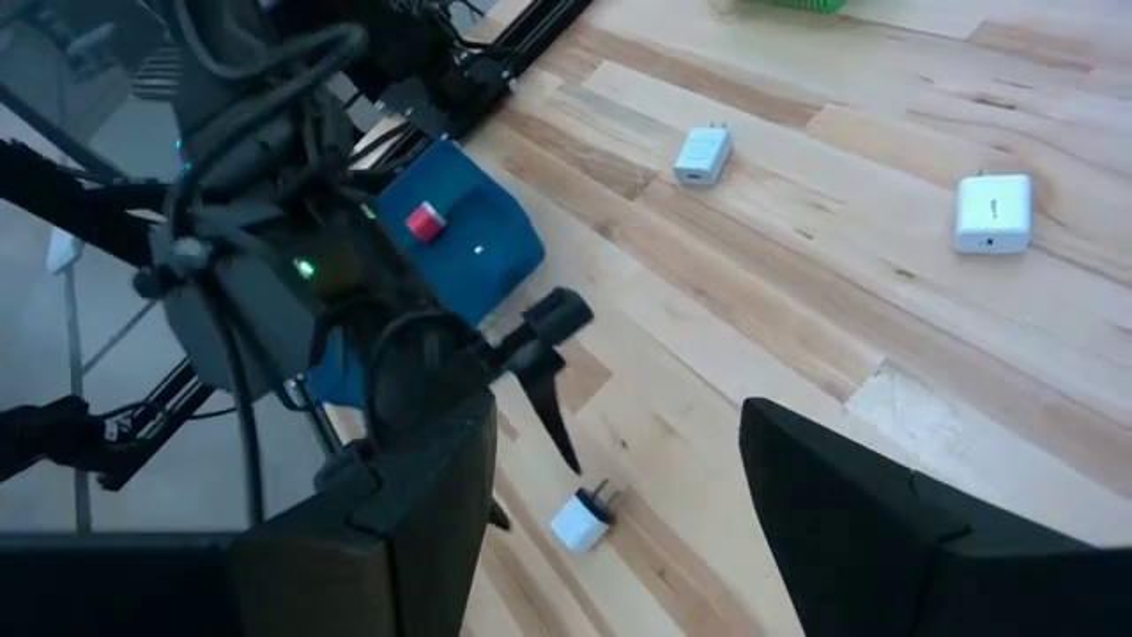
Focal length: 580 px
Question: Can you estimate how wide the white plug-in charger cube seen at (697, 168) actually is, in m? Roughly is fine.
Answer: 0.04 m.

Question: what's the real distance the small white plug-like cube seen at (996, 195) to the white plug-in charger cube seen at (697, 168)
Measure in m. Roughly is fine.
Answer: 0.22 m.

